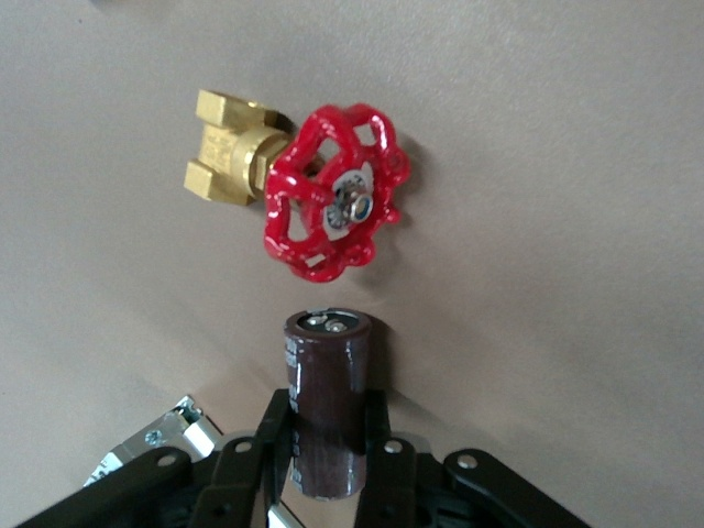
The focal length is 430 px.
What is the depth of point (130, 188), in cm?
18.6
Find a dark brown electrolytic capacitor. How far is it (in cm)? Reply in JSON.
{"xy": [326, 340], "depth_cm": 13.4}
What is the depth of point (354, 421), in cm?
14.5
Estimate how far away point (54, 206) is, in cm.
20.7
